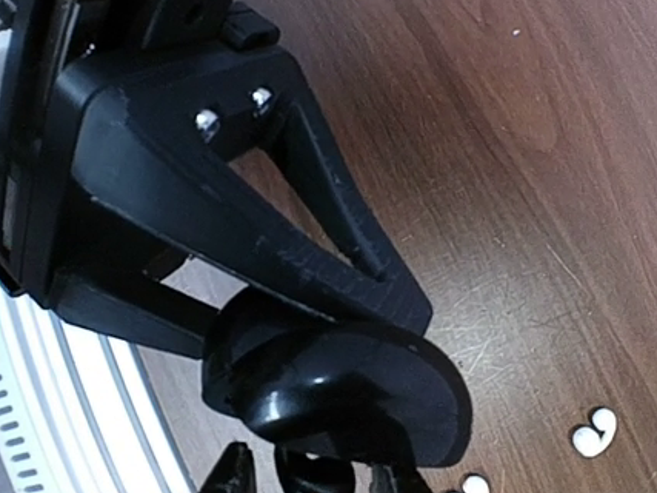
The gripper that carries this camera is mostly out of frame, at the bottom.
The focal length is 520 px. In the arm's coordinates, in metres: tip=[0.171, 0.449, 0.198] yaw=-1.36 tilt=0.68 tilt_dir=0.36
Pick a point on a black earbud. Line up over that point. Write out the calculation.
Black earbud: pixel (319, 484)
Going straight down, the gripper lands at: (313, 469)
Offset right in the picture ~ 0.002 m
Offset up in the picture ~ -0.001 m
Picture right, in the arm's axes = (cos(yaw), sin(yaw)) = (cos(-1.36), sin(-1.36)) = (0.209, -0.978)
Picture up, in the arm's axes = (-sin(yaw), cos(yaw)) = (0.978, 0.209)
Move = offset right * picture right + offset up * picture up = 0.002 * (0.209, -0.978) + (-0.001) * (0.978, 0.209) = (-0.001, -0.002) m
Goal = tip + move = (0.171, 0.449) + (-0.001, -0.002) = (0.170, 0.447) m
Length of the move = sqrt((-0.001)**2 + (-0.002)**2) = 0.002 m
Lined up to begin with (within 0.02 m)? 0.002 < 0.02, so yes
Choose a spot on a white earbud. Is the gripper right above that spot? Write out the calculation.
White earbud: pixel (593, 439)
Going straight down, the gripper lands at: (313, 469)
Offset right in the picture ~ 0.134 m
Offset up in the picture ~ -0.047 m (measured parallel to the ground, though from here the point appears above the landing spot)
Picture right, in the arm's axes = (cos(yaw), sin(yaw)) = (cos(-1.36), sin(-1.36)) = (0.209, -0.978)
Picture up, in the arm's axes = (-sin(yaw), cos(yaw)) = (0.978, 0.209)
Move = offset right * picture right + offset up * picture up = 0.134 * (0.209, -0.978) + (-0.047) * (0.978, 0.209) = (-0.018, -0.141) m
Goal = tip + move = (0.171, 0.449) + (-0.018, -0.141) = (0.153, 0.308) m
Length of the move = sqrt((-0.018)**2 + (-0.141)**2) = 0.142 m
Lined up (within 0.02 m)? 0.142 >= 0.02, so no
